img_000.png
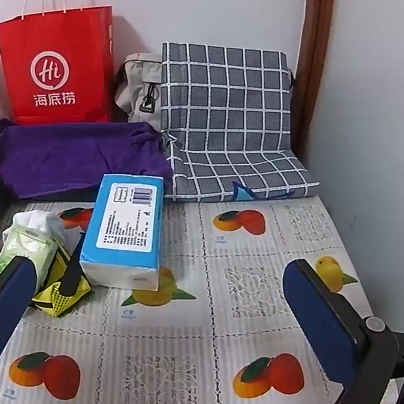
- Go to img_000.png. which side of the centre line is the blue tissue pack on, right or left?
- Left
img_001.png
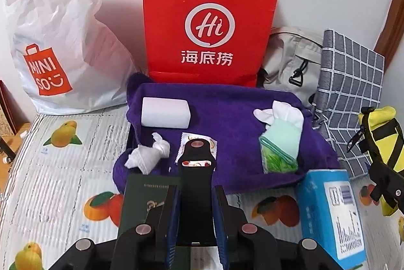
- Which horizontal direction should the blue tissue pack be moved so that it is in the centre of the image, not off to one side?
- Left
